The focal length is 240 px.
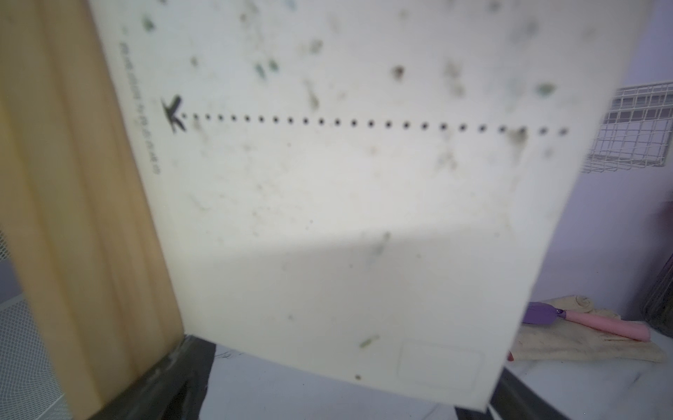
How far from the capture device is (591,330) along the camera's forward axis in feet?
1.374

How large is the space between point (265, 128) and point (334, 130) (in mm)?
17

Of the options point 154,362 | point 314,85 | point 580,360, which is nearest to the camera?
point 314,85

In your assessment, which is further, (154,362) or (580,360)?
(580,360)

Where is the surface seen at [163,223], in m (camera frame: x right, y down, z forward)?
(-0.053, 0.005, 0.075)

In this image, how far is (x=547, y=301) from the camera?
0.494 metres

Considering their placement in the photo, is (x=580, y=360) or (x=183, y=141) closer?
(x=183, y=141)

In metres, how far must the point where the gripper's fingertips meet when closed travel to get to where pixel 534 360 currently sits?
0.496

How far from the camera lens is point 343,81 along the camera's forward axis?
49 millimetres

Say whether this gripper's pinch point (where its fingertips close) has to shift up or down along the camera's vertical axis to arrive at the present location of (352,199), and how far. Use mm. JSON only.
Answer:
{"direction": "up", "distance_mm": 52}

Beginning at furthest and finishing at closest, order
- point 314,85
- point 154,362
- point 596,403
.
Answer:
1. point 596,403
2. point 154,362
3. point 314,85

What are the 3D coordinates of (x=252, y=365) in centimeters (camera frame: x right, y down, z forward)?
(-14.7, 27.9, 44.2)

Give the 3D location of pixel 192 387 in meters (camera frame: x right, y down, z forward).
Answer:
(-0.048, 0.060, 0.083)

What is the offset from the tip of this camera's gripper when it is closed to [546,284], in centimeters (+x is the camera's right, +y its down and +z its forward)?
(44.8, 10.2, 39.6)

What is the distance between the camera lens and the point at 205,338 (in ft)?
0.290

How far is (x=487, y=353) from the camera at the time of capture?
6.3 centimetres

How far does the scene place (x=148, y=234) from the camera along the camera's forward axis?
2.95 inches

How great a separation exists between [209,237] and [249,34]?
52 millimetres

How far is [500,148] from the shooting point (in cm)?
4.8

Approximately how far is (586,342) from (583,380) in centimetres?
6.8

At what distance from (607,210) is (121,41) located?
26.91 inches

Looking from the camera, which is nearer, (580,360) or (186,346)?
(186,346)

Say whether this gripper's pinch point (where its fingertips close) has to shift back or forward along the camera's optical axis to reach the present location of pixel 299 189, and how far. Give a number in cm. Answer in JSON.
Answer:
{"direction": "back", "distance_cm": 3.4}

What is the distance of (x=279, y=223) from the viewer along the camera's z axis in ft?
0.216

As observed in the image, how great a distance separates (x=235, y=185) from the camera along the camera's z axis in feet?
0.210
